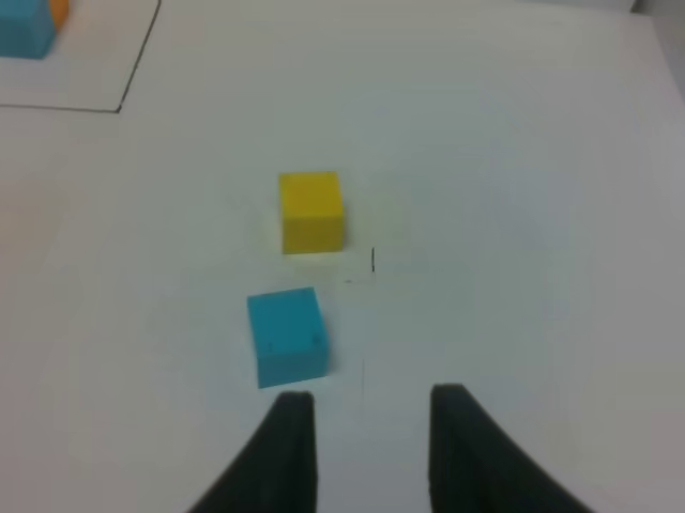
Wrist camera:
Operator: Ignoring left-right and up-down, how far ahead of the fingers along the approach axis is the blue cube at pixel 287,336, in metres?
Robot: About 0.220 metres along the axis.
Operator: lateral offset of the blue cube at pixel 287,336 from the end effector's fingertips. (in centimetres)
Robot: Probably 2.8 centimetres left.
